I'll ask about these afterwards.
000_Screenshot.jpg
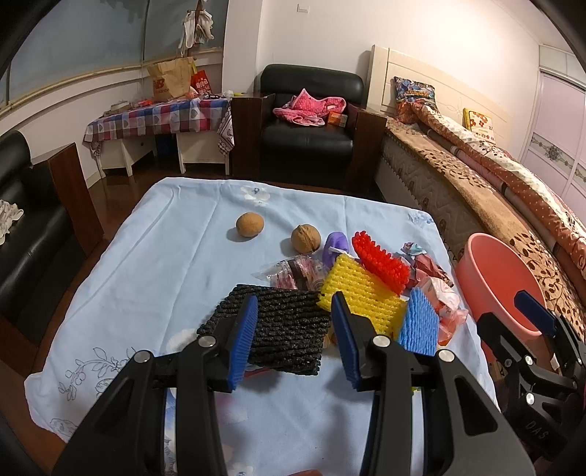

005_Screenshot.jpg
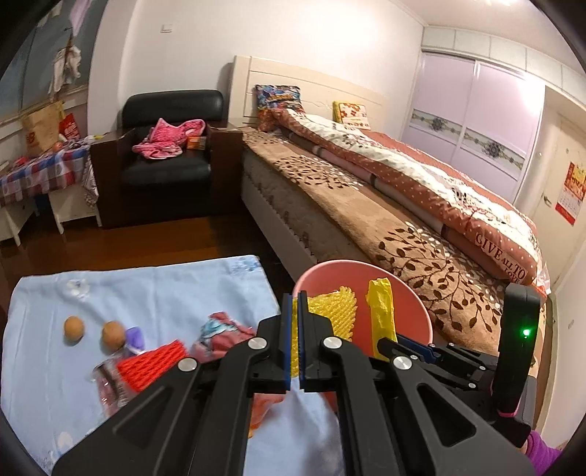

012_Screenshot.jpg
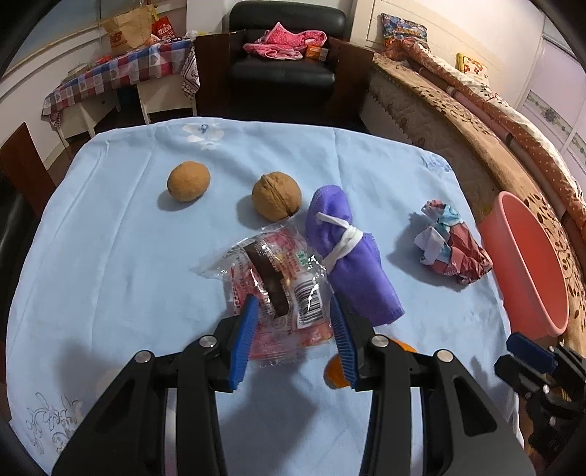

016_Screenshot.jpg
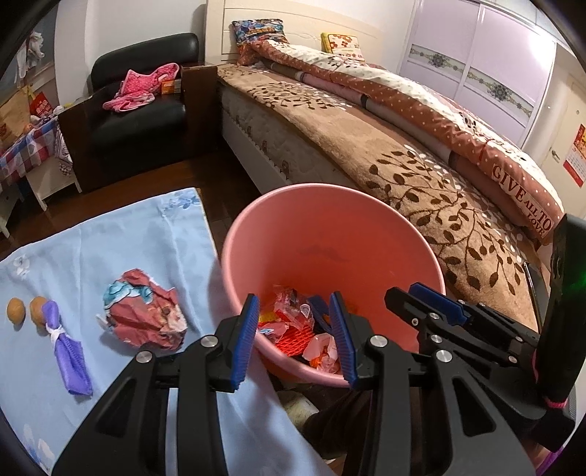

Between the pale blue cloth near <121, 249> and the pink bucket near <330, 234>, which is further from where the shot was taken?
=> The pink bucket.
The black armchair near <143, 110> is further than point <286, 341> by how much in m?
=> 0.516 m.
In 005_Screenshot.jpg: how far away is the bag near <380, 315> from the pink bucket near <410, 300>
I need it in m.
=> 0.173 m.
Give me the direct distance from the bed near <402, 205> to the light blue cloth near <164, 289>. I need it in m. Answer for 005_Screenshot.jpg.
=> 0.702 m.
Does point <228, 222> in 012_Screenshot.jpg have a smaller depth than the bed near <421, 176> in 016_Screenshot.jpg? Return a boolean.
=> True
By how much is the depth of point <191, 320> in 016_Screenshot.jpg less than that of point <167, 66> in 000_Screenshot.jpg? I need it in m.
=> 0.903 m.
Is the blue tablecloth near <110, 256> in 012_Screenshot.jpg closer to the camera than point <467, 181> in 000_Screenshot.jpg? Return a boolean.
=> True
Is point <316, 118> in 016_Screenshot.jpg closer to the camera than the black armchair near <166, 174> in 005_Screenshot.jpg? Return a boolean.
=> True
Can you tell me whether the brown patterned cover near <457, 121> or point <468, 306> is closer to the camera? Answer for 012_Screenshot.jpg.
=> Point <468, 306>.
